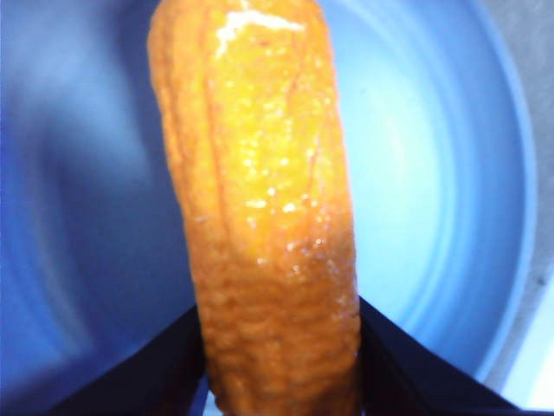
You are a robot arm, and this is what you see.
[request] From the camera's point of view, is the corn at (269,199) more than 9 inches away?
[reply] Nope
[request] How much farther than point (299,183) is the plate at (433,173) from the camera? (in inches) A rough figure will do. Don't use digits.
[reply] Four inches
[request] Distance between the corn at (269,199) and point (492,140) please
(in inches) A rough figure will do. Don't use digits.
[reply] Six inches
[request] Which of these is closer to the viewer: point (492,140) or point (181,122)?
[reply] Point (181,122)
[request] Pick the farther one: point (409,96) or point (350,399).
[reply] Point (409,96)
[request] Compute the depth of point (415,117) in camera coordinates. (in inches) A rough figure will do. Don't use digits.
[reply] Seven inches
